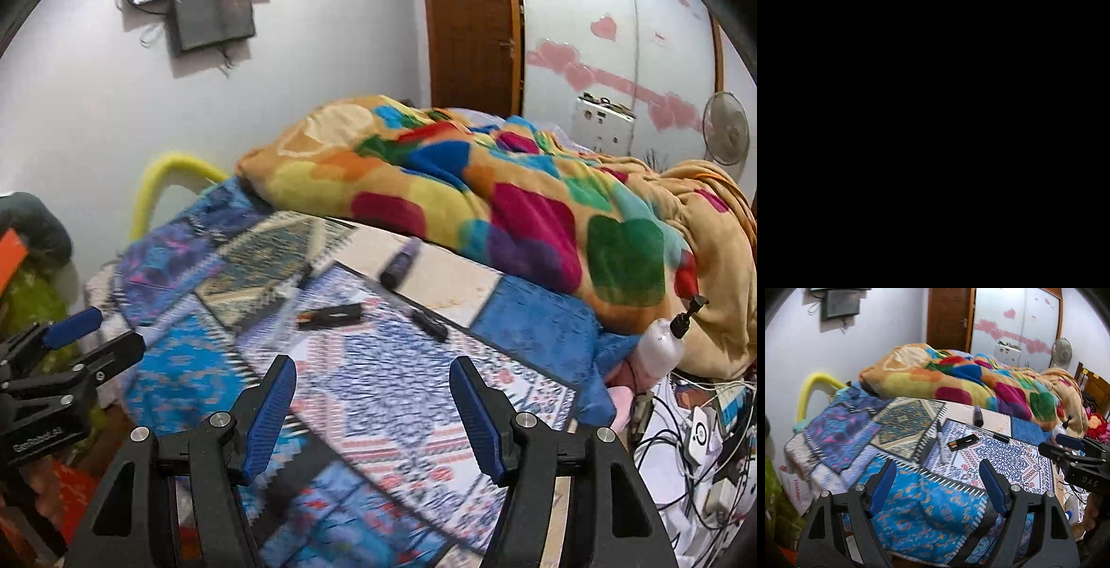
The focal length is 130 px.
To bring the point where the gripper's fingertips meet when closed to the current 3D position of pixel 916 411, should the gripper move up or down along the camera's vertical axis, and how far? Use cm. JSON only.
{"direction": "up", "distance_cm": 8.3}

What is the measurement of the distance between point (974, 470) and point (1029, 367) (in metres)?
2.298

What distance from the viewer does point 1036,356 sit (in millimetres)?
1491

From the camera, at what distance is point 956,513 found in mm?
194

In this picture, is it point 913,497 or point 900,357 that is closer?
point 913,497

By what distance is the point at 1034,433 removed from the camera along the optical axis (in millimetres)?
343

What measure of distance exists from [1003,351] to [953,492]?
1.821m

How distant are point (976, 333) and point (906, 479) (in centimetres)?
215.5

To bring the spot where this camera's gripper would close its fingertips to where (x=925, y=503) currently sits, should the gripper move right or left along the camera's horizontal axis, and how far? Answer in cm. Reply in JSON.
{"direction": "left", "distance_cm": 2.2}

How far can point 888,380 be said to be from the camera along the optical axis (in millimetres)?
516

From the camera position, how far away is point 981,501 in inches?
8.11

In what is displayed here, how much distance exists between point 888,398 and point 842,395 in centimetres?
22.5

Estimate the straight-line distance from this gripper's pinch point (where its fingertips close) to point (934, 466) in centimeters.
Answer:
14.0

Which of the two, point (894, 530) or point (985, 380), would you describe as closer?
point (894, 530)

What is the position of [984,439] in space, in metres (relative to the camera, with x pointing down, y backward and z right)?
(0.030, -0.324, 0.119)

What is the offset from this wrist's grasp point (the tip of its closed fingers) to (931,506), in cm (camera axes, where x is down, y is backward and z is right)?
(10.5, -7.2, -1.1)

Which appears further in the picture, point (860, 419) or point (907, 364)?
point (907, 364)

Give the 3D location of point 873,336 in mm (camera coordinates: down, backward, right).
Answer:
(-1055, -1132, -751)

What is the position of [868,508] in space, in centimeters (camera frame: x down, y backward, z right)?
(4.8, -5.9, -4.1)

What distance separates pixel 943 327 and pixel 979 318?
95.3 centimetres

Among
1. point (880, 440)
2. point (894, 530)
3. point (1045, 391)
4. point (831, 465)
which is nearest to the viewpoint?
point (894, 530)

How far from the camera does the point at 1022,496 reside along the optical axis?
0.198ft

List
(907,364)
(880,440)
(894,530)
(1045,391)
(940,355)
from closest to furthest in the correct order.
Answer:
(894,530)
(880,440)
(1045,391)
(907,364)
(940,355)

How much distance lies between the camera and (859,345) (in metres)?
1.007

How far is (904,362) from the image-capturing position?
1.946 feet

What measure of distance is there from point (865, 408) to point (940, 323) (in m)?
2.674

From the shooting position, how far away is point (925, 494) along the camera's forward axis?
21.6 cm
